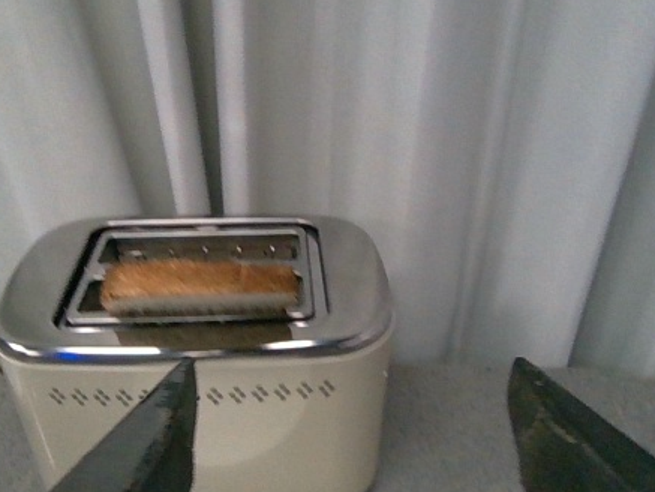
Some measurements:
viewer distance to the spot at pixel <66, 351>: 0.33 meters
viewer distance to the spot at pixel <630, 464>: 0.08 meters
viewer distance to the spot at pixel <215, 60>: 0.48 meters
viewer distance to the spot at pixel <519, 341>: 0.60 meters
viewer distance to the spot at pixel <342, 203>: 0.56 meters
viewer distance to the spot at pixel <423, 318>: 0.59 meters
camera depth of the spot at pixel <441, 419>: 0.53 meters
